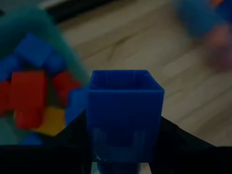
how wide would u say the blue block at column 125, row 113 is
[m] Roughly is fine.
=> 0.03 m
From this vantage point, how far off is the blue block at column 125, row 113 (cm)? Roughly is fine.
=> 7 cm
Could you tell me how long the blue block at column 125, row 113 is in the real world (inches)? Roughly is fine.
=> 2 in
